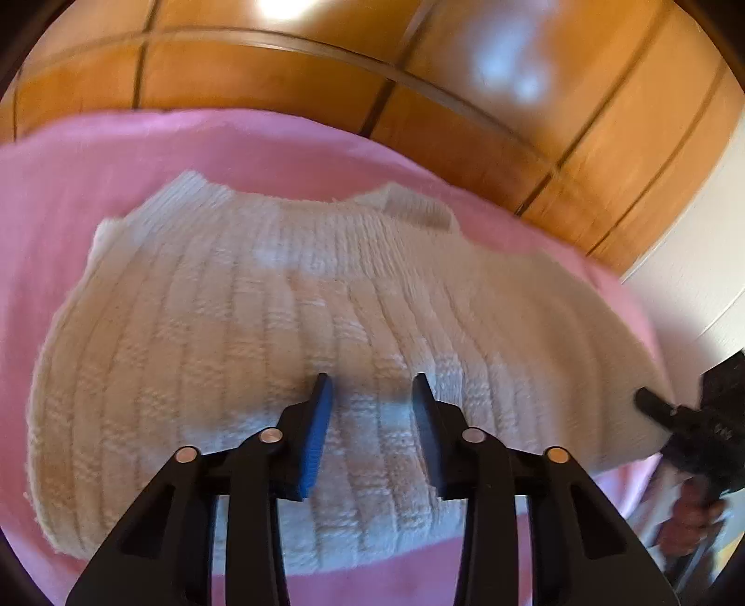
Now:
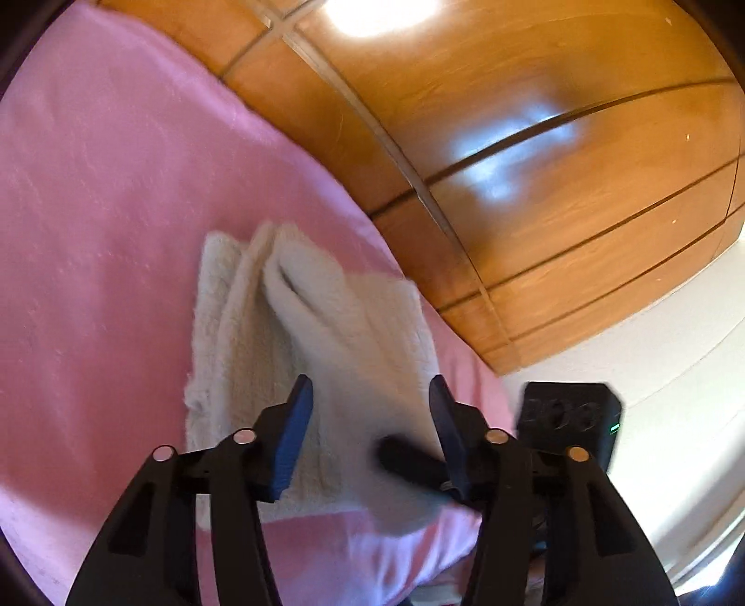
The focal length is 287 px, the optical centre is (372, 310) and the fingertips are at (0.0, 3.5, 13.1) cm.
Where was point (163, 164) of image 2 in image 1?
[61, 202]
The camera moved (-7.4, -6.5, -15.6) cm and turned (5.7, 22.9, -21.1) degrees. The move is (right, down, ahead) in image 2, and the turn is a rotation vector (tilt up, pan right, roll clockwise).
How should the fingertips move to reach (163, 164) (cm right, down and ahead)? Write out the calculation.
Match in image 1: (61, 202)
Lens distortion: too large to triangulate
Depth by eye ≈ 18.6 cm
Right of the camera ≈ -19.2 cm
Down from the camera ≈ -13.4 cm
From the fingertips = (right, down, depth) - fingertips = (-19.2, -13.4, 18.6) - (0.0, 3.5, 13.1) = (-19.2, -16.9, 5.5) cm
Between the fingers? no
